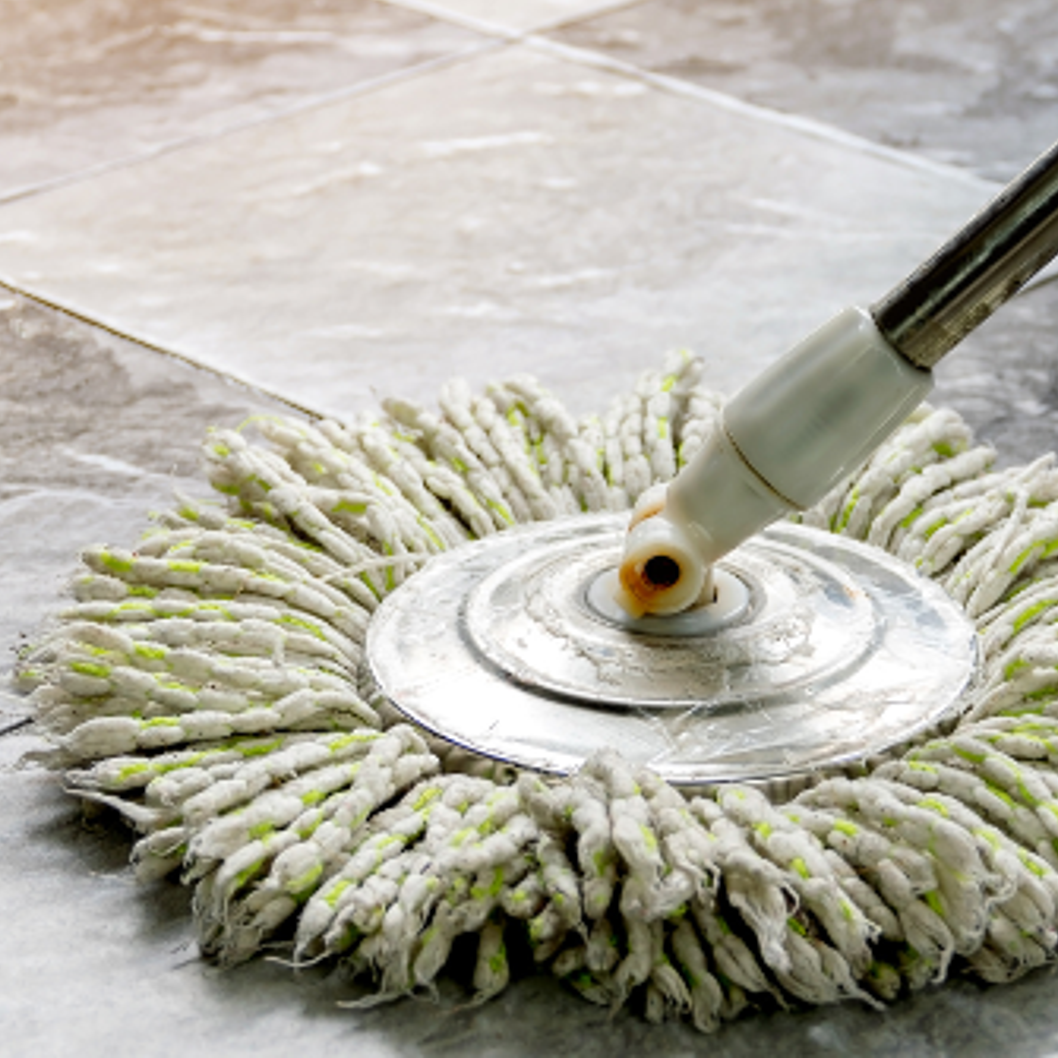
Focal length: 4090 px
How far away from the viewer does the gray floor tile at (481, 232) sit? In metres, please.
1.422 m.
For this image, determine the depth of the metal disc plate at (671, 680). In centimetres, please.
107.6 cm.
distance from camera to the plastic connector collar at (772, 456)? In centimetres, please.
105.3 cm.
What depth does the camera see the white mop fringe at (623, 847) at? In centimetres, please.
99.8 cm.
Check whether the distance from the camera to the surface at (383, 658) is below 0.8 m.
No.
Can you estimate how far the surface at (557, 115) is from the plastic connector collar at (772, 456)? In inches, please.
19.5 in.
